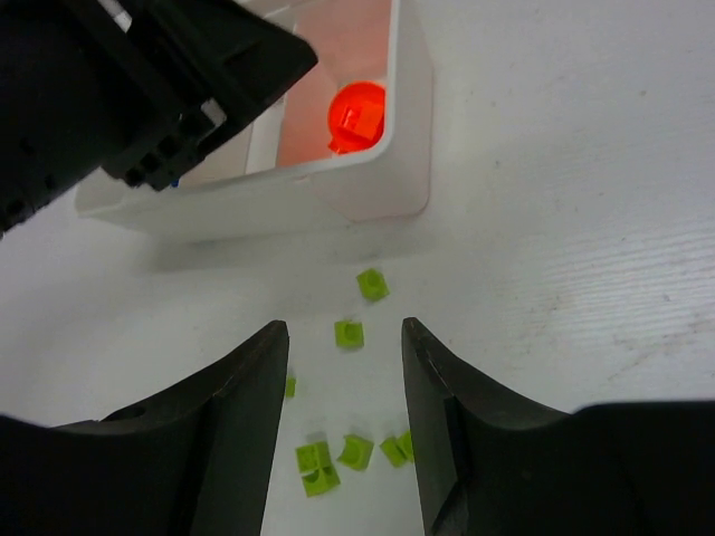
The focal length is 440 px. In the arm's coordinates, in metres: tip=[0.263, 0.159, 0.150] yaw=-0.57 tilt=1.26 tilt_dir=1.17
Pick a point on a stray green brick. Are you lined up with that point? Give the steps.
Stray green brick: pixel (355, 455)
Where the gripper would land if lowered vertically: (457, 371)
Offset right in the picture ≈ -0.064 m
Offset up in the picture ≈ -0.046 m
Picture right, in the arm's axes = (cos(yaw), sin(yaw)) = (cos(-0.57), sin(-0.57)) = (0.842, -0.540)
Picture up, in the arm's axes = (-sin(yaw), cos(yaw)) = (0.540, 0.842)
Move = offset right * picture right + offset up * picture up = -0.064 * (0.842, -0.540) + (-0.046) * (0.540, 0.842) = (-0.079, -0.004) m
New position = tip + move = (0.263, 0.159) + (-0.079, -0.004) = (0.184, 0.155) m
Distance to move = sqrt((-0.079)^2 + (-0.004)^2) = 0.079 m
Lined up (within 0.02 m)? 0.079 >= 0.02, so no
